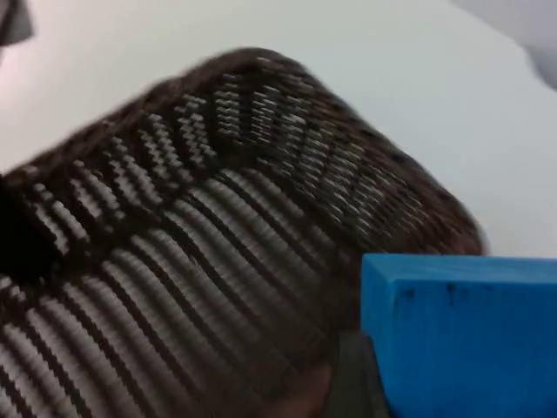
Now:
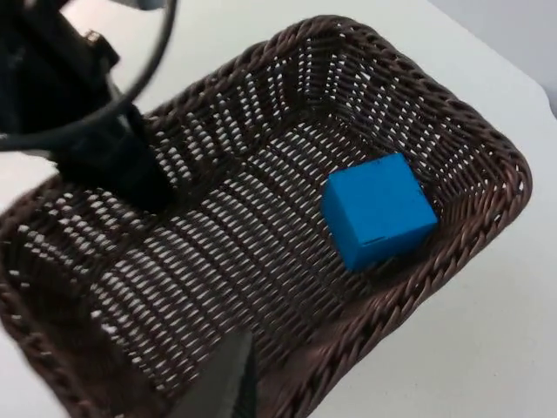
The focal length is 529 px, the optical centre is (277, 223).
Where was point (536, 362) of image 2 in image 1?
hidden
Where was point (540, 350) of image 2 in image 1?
hidden
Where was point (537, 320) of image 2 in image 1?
hidden
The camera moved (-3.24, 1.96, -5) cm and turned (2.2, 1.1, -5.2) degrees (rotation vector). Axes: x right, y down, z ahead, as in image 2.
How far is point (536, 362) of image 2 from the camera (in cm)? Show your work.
Same point in image 1: hidden, so can't triangulate
Depth by eye ~ 45.3 cm
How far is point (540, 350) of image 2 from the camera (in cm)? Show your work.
Same point in image 1: hidden, so can't triangulate
Depth by eye ~ 45.8 cm
